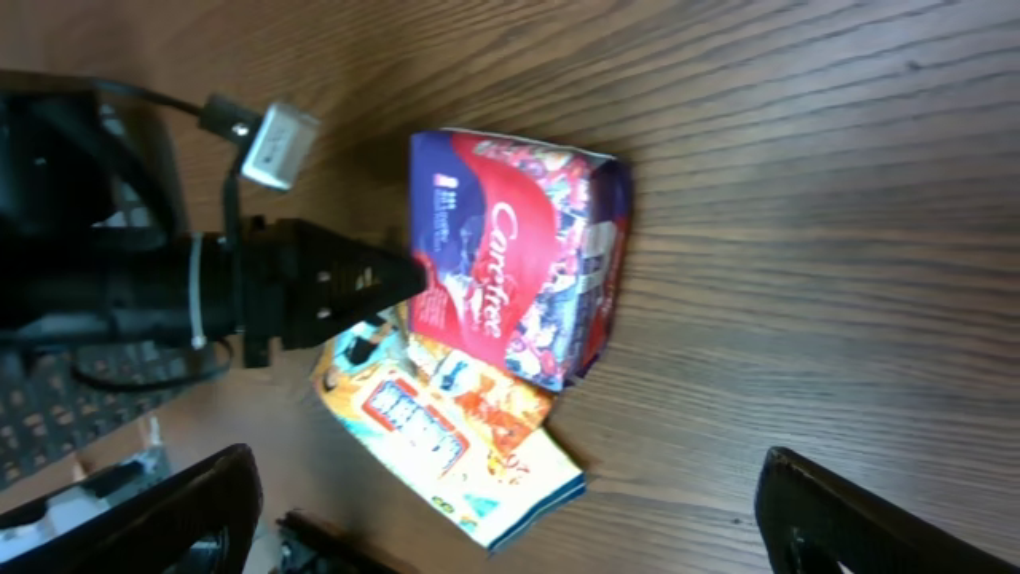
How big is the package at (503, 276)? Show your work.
Real size ≈ 12.6 cm
Edges: (488, 362), (528, 140)
Size in pixels = √((528 - 488)² + (362 - 140)²) = 226 px
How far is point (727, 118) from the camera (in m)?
0.246
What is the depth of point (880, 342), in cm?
23.4
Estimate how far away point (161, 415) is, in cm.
85.8
